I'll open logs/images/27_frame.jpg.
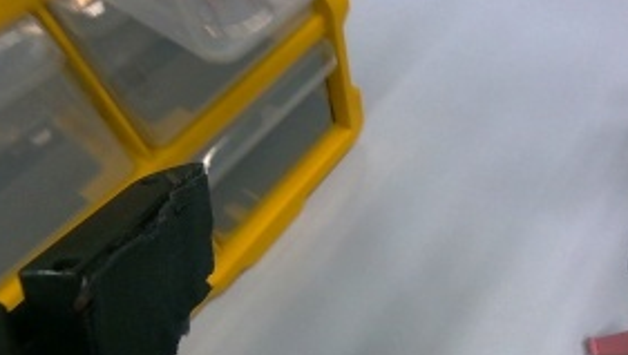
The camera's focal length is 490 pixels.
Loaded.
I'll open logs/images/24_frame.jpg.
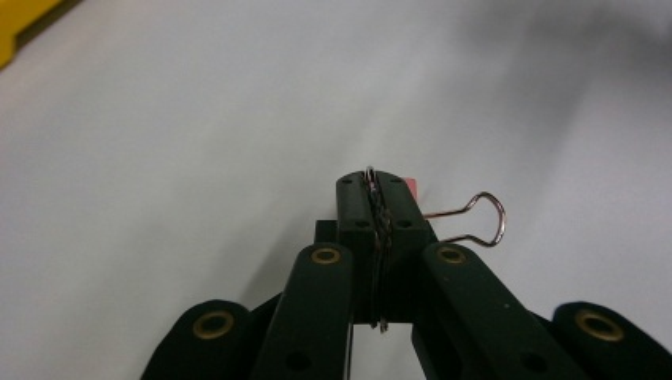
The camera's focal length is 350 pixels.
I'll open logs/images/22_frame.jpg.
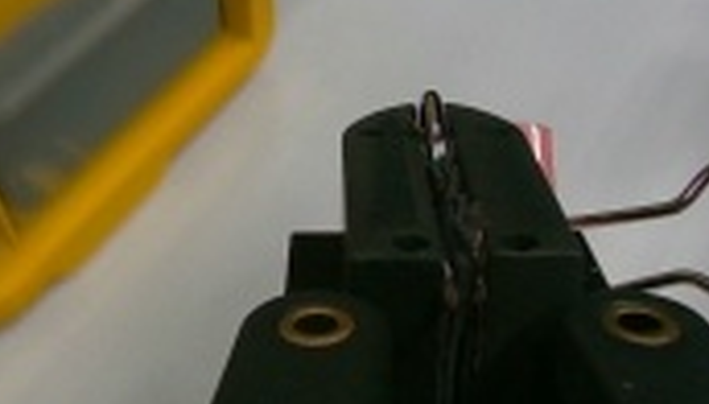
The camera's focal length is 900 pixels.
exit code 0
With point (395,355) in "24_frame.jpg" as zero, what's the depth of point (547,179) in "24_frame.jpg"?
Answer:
0.035 m
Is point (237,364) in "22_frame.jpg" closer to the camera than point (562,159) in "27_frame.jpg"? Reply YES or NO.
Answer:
YES
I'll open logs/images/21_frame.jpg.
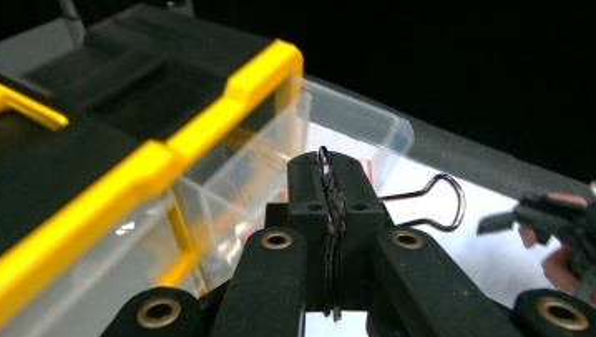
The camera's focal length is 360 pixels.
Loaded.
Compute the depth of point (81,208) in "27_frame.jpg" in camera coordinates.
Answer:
0.215 m
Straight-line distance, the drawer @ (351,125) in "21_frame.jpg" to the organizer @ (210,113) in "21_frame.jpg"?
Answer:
0.099 m
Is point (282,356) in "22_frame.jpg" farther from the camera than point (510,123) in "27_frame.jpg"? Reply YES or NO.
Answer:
NO
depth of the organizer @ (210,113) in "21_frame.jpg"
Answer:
0.206 m
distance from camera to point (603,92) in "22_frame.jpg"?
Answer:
0.383 m
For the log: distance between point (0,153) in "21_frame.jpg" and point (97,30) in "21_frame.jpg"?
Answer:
0.114 m
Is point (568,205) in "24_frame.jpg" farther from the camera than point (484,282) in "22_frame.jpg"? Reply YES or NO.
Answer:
YES
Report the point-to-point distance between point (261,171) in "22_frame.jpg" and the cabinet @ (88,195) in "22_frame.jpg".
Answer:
0.069 m
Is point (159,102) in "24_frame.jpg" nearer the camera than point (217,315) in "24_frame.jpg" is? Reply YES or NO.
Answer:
NO
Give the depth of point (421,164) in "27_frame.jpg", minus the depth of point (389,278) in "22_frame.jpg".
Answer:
0.263 m
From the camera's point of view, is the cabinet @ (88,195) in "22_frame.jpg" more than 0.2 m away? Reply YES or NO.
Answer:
YES
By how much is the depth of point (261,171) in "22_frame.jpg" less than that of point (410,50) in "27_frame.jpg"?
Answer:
0.062 m
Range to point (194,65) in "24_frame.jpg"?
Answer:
0.181 m
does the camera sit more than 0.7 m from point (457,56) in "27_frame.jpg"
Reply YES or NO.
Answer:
NO
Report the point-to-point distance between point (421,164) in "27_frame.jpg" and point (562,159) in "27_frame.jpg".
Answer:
0.102 m
